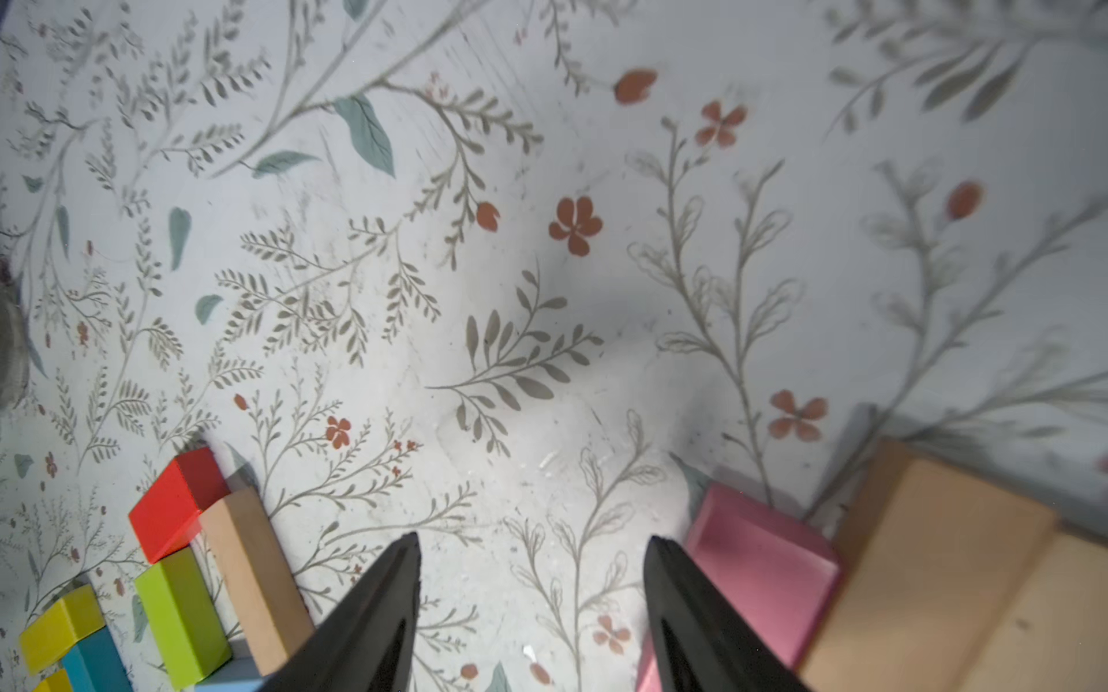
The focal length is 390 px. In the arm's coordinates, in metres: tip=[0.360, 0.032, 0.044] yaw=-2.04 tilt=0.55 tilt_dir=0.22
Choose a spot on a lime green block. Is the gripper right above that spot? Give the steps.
Lime green block: pixel (186, 628)
Where the gripper would land: (580, 498)
Error right in the picture ≈ -0.203 m
Error up in the picture ≈ -0.092 m
Picture right, in the arm's axes = (cos(yaw), sin(yaw)) = (cos(-2.04), sin(-2.04)) = (-0.452, -0.892)
Picture up, in the arm's axes = (-sin(yaw), cos(yaw)) = (0.892, -0.452)
Move = error right × picture right + error up × picture up = -0.203 × (-0.452, -0.892) + (-0.092) × (0.892, -0.452) = (0.010, 0.223) m
Target = tip + move = (0.360, 0.032) + (0.010, 0.223) = (0.370, 0.255) m
Distance to move = √(0.010² + 0.223²) = 0.223 m
Lined up (within 0.02 m)? 0.223 ≥ 0.02, so no
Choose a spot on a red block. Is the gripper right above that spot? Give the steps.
Red block: pixel (190, 486)
Where the gripper would land: (580, 498)
Error right in the picture ≈ -0.188 m
Error up in the picture ≈ -0.020 m, ignoring height (the point only appears above the landing spot because of the viewpoint)
Picture right, in the arm's axes = (cos(yaw), sin(yaw)) = (cos(-2.04), sin(-2.04)) = (-0.452, -0.892)
Picture up, in the arm's axes = (-sin(yaw), cos(yaw)) = (0.892, -0.452)
Move = error right × picture right + error up × picture up = -0.188 × (-0.452, -0.892) + (-0.020) × (0.892, -0.452) = (0.067, 0.177) m
Target = tip + move = (0.360, 0.032) + (0.067, 0.177) = (0.427, 0.209) m
Distance to move = √(0.067² + 0.177²) = 0.189 m
Lined up (within 0.02 m)? 0.189 ≥ 0.02, so no
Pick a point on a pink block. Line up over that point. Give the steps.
Pink block: pixel (767, 560)
Where the gripper would land: (580, 498)
Error right in the picture ≈ 0.051 m
Error up in the picture ≈ 0.000 m
Picture right, in the arm's axes = (cos(yaw), sin(yaw)) = (cos(-2.04), sin(-2.04)) = (-0.452, -0.892)
Picture up, in the arm's axes = (-sin(yaw), cos(yaw)) = (0.892, -0.452)
Move = error right × picture right + error up × picture up = 0.051 × (-0.452, -0.892) + 0.000 × (0.892, -0.452) = (-0.023, -0.045) m
Target = tip + move = (0.360, 0.032) + (-0.023, -0.045) = (0.337, -0.013) m
Distance to move = √((-0.023)² + (-0.045)²) = 0.051 m
Lined up already (within 0.02 m)? 0.051 ≥ 0.02, so no
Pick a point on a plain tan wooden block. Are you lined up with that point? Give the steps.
Plain tan wooden block: pixel (271, 611)
Where the gripper would land: (580, 498)
Error right in the picture ≈ -0.136 m
Error up in the picture ≈ -0.065 m
Picture right, in the arm's axes = (cos(yaw), sin(yaw)) = (cos(-2.04), sin(-2.04)) = (-0.452, -0.892)
Picture up, in the arm's axes = (-sin(yaw), cos(yaw)) = (0.892, -0.452)
Move = error right × picture right + error up × picture up = -0.136 × (-0.452, -0.892) + (-0.065) × (0.892, -0.452) = (0.003, 0.151) m
Target = tip + move = (0.360, 0.032) + (0.003, 0.151) = (0.363, 0.183) m
Distance to move = √(0.003² + 0.151²) = 0.151 m
Lined up (within 0.02 m)? 0.151 ≥ 0.02, so no
